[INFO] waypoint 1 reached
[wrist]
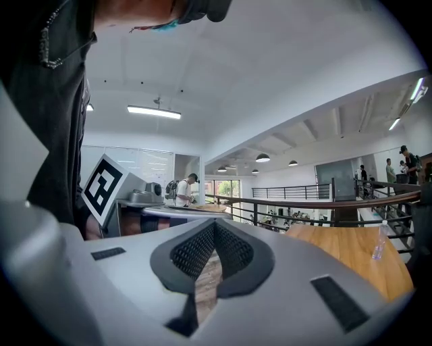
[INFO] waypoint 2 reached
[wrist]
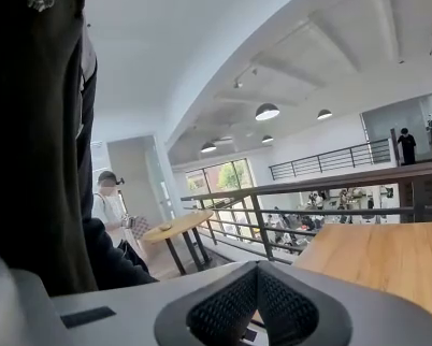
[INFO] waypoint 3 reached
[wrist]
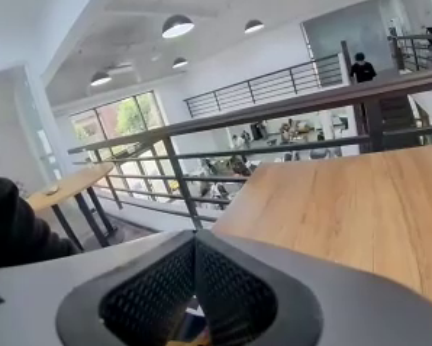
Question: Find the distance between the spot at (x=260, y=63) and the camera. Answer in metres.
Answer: 6.18 m.

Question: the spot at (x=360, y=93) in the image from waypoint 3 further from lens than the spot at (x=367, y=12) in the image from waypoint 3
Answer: Nope.

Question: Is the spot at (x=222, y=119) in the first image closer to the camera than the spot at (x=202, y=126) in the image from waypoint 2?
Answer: Yep.

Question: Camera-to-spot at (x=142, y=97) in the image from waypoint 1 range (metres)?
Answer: 2.19 m.

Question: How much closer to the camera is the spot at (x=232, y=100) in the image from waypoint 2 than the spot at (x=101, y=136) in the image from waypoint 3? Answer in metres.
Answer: 0.82 m.

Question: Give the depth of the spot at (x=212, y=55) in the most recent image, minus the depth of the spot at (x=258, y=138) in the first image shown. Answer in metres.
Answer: 4.93 m.

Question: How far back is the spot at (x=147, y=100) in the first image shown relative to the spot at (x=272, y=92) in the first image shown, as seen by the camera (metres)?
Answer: 0.92 m.

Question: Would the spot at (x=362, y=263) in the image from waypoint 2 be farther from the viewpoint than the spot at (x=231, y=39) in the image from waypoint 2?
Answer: Nope.

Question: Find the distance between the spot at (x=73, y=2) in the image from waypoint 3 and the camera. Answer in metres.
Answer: 1.31 m.

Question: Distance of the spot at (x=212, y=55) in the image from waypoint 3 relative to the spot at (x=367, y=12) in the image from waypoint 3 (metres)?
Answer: 4.97 m.

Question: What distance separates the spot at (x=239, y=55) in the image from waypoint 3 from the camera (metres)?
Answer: 6.33 m.

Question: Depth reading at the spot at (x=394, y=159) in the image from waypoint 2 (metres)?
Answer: 2.92 m.

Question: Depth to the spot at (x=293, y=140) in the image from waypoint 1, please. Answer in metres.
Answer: 4.85 m.

